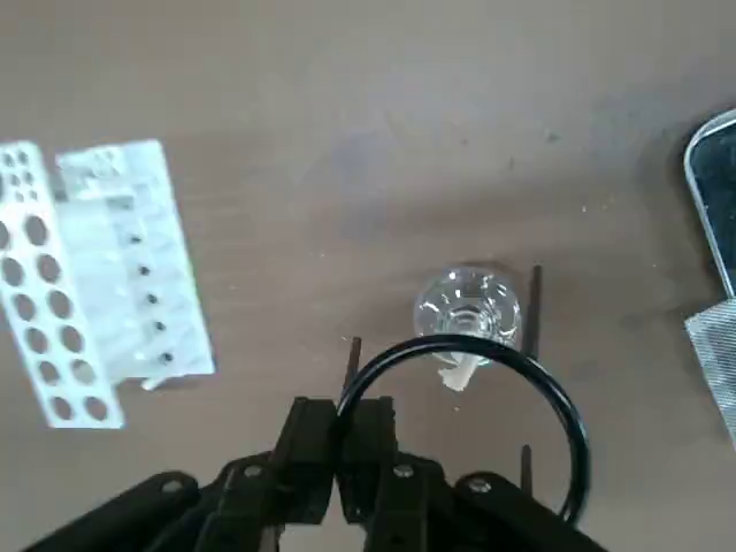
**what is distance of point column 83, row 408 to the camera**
Roughly 35.8 centimeters.

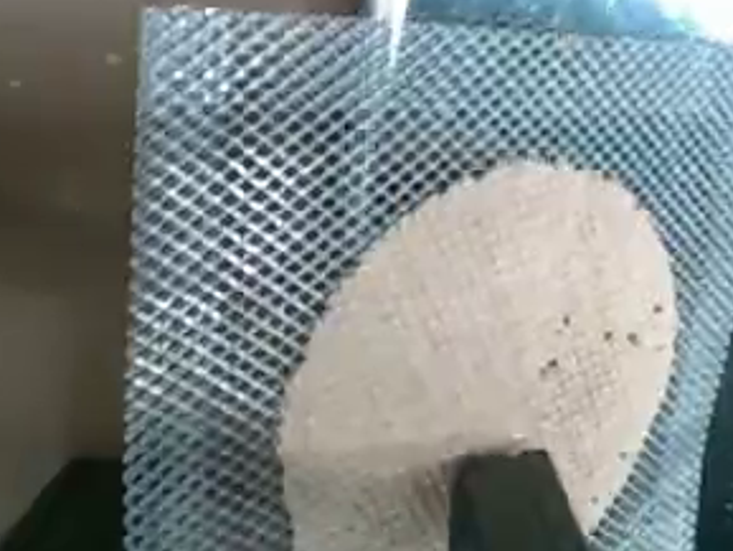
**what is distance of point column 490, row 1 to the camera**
Roughly 15.9 centimeters.

